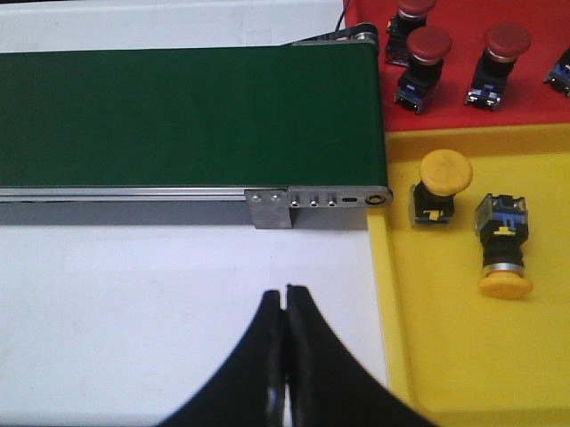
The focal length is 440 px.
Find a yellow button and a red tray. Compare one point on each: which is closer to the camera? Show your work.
Yellow button: at (446, 171), depth ~ 32.5 cm
Red tray: at (529, 101), depth ~ 43.9 cm
Comparison: 32.5 < 43.9
Closer to the camera: yellow button
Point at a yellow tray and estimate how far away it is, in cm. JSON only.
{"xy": [474, 359], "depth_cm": 33.4}
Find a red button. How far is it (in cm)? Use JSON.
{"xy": [508, 40], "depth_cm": 37.6}
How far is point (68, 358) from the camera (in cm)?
36.1
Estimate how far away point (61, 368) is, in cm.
35.7
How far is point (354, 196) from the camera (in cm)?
33.9
